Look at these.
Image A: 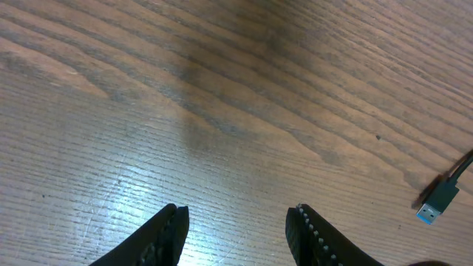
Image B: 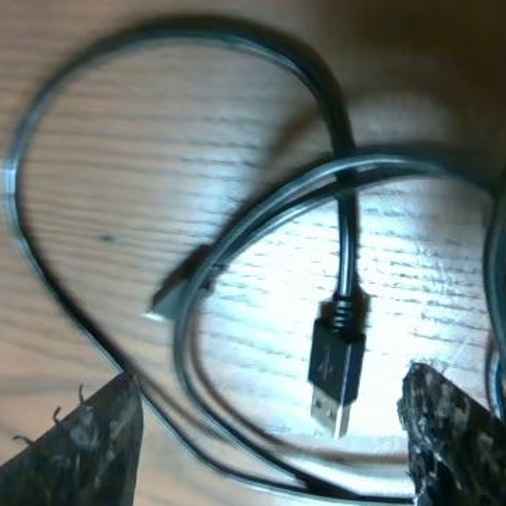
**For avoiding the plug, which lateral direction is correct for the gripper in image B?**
left

